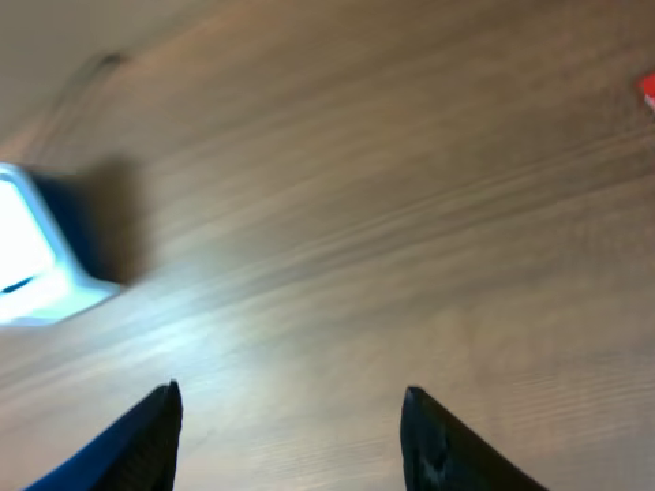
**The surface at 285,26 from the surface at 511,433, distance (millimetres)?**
Close to 338 millimetres.

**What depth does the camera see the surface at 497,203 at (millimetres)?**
It's roughly 306 millimetres from the lens.

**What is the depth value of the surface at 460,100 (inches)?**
About 12.4 inches.

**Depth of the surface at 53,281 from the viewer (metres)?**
I'd estimate 0.322 metres.

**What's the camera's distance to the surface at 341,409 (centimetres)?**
The surface at 341,409 sits about 32.6 centimetres away.

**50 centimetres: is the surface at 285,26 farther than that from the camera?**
no

